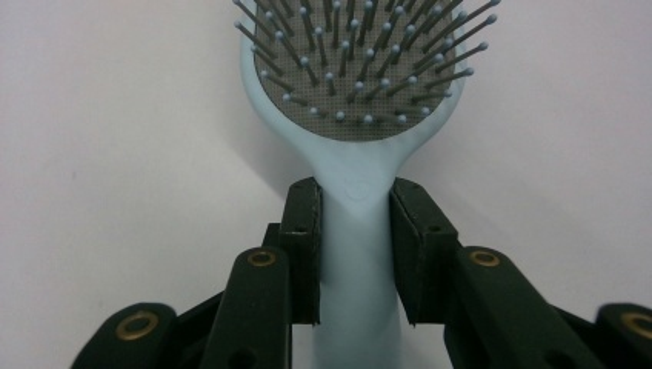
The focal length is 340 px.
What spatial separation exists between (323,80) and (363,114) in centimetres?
1.4

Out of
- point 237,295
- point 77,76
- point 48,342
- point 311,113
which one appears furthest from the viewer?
point 77,76

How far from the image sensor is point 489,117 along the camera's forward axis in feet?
0.480

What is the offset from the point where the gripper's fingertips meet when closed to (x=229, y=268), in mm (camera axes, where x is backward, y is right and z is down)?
(-11, -44, 25)

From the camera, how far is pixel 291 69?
9.1 centimetres

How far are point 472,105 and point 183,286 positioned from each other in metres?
0.140

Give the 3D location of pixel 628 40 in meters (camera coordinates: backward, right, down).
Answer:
(-0.163, 0.148, -0.070)

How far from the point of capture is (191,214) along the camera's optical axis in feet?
0.420

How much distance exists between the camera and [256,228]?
0.421 feet

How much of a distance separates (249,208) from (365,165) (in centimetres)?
5.7

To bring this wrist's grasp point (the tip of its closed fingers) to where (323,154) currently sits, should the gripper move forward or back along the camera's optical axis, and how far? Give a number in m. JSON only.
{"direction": "back", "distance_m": 0.020}

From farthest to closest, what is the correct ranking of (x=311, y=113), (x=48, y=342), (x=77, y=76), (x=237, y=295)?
(x=77, y=76) → (x=48, y=342) → (x=311, y=113) → (x=237, y=295)

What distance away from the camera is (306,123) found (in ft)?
0.300

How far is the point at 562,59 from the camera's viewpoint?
157 mm

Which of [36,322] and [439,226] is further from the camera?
[36,322]

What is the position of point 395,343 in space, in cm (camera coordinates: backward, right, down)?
(-9.0, 1.9, 4.3)

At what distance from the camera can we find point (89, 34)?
145mm

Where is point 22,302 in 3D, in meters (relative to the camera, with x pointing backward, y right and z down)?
(-0.117, -0.106, 0.041)

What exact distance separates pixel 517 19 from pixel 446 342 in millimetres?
160

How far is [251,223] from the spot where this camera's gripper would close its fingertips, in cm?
4.2

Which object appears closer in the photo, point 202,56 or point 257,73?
point 257,73

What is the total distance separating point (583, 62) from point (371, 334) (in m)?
0.164

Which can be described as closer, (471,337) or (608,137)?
(471,337)

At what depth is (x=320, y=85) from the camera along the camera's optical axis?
9.1 centimetres

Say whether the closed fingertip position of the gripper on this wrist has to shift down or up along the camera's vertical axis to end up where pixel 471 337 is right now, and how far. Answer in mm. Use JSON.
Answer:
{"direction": "down", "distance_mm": 23}

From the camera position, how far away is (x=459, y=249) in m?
0.072

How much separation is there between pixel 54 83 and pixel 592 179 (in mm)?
230
